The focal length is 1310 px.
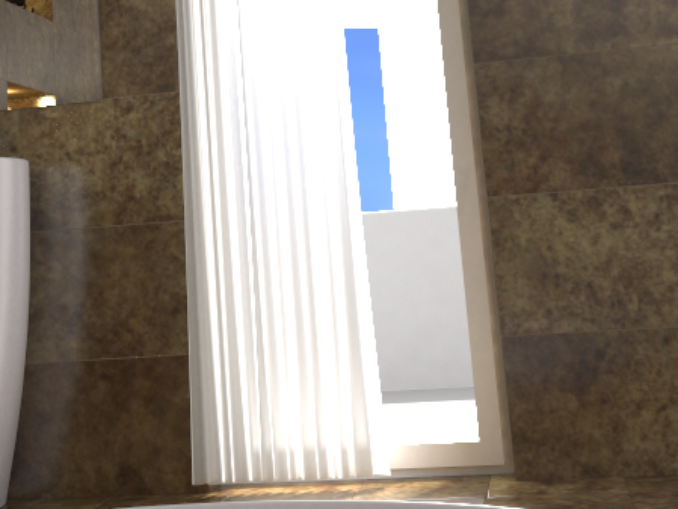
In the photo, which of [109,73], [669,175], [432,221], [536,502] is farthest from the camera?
[432,221]

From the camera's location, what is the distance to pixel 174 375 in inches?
143

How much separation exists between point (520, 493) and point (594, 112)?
97 cm

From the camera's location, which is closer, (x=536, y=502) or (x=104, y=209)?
(x=536, y=502)

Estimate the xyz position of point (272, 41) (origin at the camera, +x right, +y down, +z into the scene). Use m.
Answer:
(-0.18, -0.59, 3.59)

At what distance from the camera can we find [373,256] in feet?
20.2

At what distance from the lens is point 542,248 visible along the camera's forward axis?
3489mm

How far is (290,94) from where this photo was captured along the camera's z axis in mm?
3578

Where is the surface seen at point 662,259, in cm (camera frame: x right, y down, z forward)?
(82, 0, 345)

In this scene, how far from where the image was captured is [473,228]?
362 cm

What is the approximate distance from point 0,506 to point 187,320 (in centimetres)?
68

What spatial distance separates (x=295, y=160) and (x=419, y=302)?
2633 millimetres

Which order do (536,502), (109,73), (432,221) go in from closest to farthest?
1. (536,502)
2. (109,73)
3. (432,221)

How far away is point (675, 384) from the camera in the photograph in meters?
3.45

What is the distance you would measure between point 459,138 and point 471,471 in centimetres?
88

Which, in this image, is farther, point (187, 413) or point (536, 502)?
point (187, 413)

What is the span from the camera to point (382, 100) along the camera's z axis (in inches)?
782

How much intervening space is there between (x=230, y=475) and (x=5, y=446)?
59 centimetres

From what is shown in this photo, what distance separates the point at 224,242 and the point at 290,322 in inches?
10.9

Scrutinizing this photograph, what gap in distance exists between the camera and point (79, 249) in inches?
145

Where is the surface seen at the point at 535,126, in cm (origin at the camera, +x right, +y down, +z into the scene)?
(52, -34, 349)

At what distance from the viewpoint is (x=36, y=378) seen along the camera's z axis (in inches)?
146
